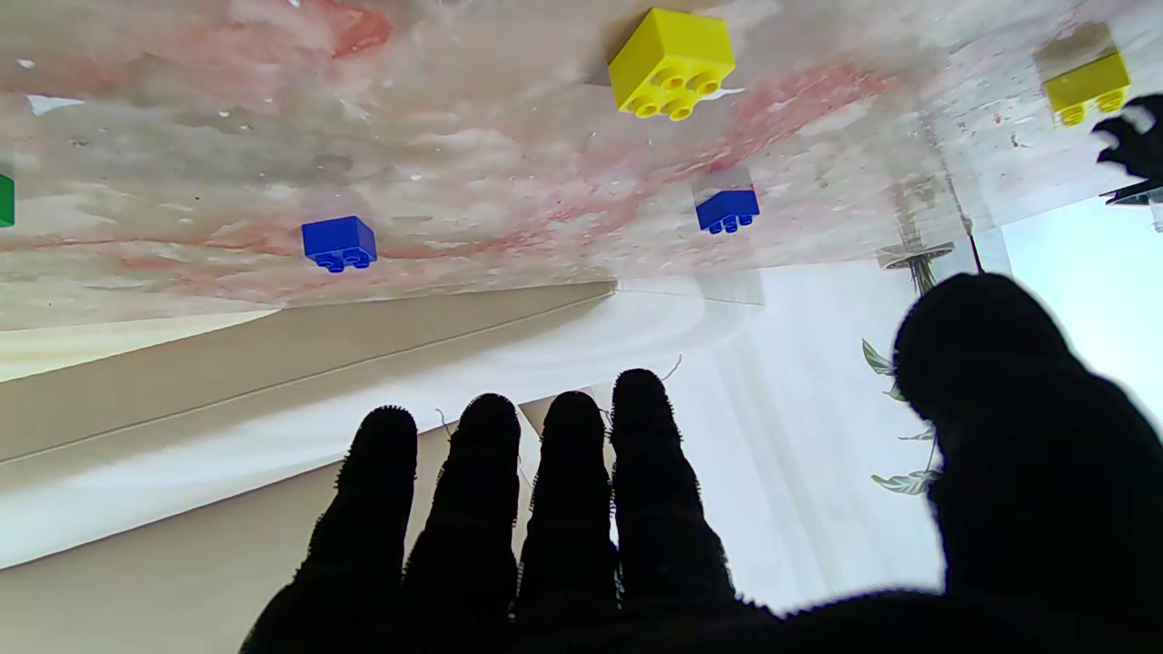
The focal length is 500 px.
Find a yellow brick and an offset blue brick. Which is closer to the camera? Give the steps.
Yellow brick: at (672, 64), depth: about 17.3 cm
Offset blue brick: at (729, 212), depth: about 35.9 cm
Depths: 17.3 < 35.9
Closer to the camera: yellow brick
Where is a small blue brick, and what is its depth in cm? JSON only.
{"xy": [337, 239], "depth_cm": 28.4}
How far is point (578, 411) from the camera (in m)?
0.128
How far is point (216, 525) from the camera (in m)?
0.379
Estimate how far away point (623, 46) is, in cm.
18.4
